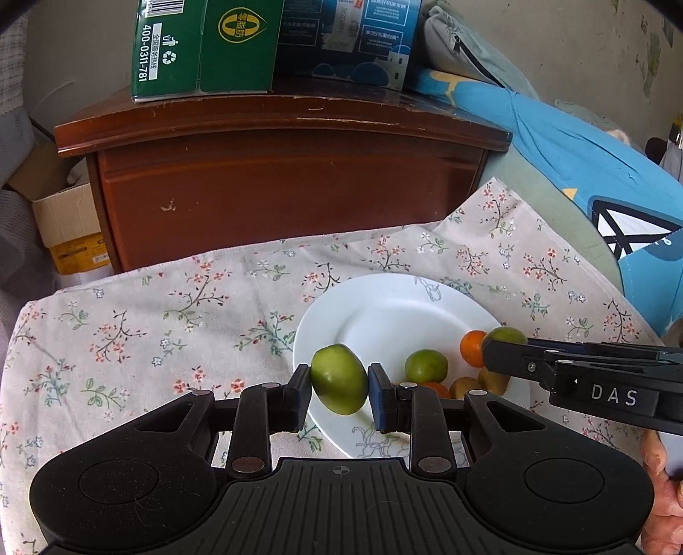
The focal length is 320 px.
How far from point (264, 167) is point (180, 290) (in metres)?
0.136

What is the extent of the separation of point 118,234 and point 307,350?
0.683 ft

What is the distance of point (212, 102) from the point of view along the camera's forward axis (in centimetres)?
19.3

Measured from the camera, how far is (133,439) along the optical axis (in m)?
0.061

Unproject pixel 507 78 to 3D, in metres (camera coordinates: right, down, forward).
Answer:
(0.251, -0.328, 0.351)

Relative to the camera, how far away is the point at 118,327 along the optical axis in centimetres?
22.9

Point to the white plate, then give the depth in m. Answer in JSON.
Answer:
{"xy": [384, 308], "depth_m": 0.294}

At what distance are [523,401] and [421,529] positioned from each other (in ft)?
0.770

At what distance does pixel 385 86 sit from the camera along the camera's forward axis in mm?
430

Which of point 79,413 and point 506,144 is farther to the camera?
point 506,144

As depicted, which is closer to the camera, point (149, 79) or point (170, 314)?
point (149, 79)

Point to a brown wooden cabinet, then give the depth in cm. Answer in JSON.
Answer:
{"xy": [278, 179], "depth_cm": 28.2}

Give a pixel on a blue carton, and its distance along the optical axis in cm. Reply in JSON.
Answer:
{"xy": [345, 38], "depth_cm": 37.7}

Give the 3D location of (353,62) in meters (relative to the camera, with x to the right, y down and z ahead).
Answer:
(0.018, -0.367, 0.406)

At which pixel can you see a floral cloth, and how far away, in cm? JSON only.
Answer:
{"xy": [170, 308], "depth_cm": 25.5}

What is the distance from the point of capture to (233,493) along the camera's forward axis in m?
0.051

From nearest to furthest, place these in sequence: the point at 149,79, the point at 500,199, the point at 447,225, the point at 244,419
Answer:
the point at 244,419
the point at 149,79
the point at 500,199
the point at 447,225

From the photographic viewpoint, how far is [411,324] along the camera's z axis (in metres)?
0.285

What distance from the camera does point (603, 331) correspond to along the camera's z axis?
264mm

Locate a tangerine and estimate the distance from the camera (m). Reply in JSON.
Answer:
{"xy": [471, 348], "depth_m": 0.248}

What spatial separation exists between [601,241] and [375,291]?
25.9 centimetres

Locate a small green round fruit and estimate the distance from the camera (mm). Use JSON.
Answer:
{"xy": [339, 379], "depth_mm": 139}

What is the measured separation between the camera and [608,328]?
0.258m
